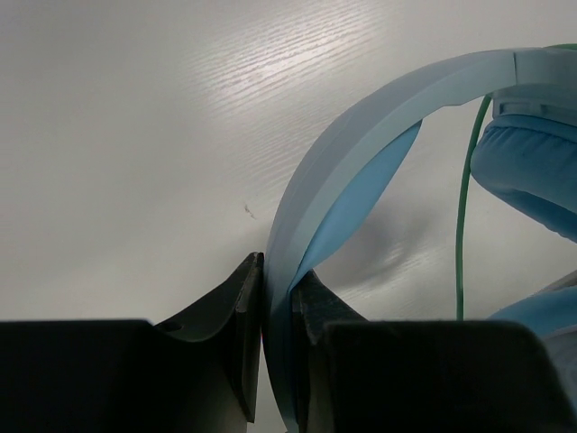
**Question:** From where this photo was taken, how far away is pixel (93, 234)?
**Answer:** 26.3 centimetres.

**Question:** How much distance lies between pixel (412, 123) and pixel (389, 226), point to point?
**Answer:** 21.2 centimetres.

**Question:** For this image, is pixel (391, 277) less than 10 centimetres away from the camera?
**Answer:** No.

